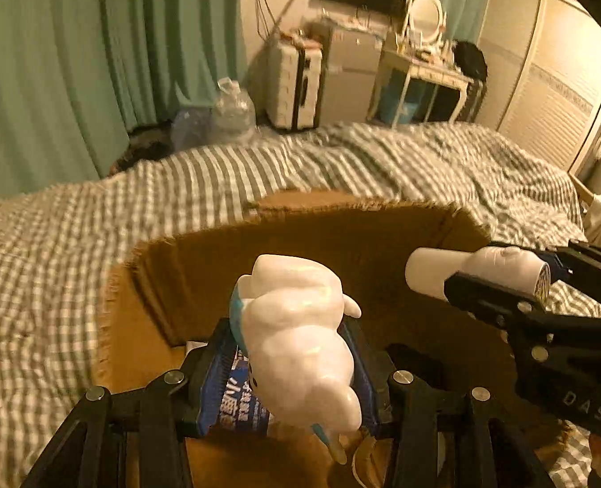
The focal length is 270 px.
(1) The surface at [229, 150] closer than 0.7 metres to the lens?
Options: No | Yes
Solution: Yes
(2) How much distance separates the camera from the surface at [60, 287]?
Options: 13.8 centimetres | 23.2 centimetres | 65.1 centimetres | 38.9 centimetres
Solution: 23.2 centimetres
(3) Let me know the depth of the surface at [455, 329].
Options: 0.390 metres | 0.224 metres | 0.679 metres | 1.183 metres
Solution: 0.224 metres
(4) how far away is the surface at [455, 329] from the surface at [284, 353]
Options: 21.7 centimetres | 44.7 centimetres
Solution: 21.7 centimetres
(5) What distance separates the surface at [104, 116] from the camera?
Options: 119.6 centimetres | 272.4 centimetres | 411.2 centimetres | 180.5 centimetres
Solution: 119.6 centimetres
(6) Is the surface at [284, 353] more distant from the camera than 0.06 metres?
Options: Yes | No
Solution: Yes
